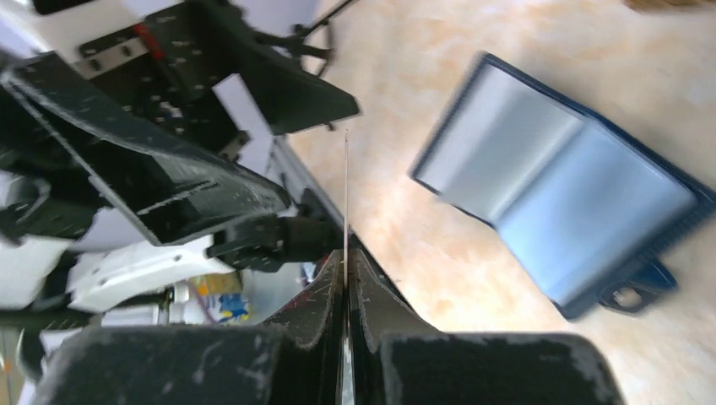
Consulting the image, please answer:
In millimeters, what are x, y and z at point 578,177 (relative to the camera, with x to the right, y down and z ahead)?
(132, -16, 217)

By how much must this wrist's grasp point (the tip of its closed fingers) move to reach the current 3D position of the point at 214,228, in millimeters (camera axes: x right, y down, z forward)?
(-68, -9, 34)

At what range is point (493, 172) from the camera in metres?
0.243

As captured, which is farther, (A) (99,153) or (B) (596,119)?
(B) (596,119)

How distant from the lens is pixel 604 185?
0.673 ft

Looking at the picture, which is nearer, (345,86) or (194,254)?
(194,254)

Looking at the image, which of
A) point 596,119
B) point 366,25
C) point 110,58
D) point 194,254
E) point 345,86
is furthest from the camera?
point 345,86

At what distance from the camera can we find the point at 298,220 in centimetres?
48.5

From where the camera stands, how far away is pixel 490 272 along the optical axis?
11.16 inches

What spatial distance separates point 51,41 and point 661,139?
1.036ft

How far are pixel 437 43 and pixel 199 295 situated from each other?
2.295 ft

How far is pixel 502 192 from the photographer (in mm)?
254

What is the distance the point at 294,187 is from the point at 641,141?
505 millimetres

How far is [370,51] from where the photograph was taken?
0.448m

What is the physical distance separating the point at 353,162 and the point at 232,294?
1.644 feet

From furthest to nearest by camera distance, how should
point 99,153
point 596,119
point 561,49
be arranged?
1. point 561,49
2. point 596,119
3. point 99,153

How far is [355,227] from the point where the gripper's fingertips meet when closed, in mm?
310

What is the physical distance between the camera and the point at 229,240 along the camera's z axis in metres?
0.420

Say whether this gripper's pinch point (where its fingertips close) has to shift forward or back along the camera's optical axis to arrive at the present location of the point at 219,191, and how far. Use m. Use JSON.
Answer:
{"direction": "forward", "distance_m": 0.024}

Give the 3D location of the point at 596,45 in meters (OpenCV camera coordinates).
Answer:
(0.147, -0.099, 0.223)

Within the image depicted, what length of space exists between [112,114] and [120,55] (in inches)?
2.22

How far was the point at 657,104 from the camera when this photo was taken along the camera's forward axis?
0.195 metres

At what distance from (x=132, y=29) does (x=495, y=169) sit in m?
0.233

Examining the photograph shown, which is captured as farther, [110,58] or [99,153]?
[110,58]

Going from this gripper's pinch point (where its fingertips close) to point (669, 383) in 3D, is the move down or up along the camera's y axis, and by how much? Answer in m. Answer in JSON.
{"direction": "down", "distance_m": 0.072}

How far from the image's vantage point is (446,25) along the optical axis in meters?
0.337

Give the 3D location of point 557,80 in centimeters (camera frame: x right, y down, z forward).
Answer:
(13.4, -8.4, 24.3)
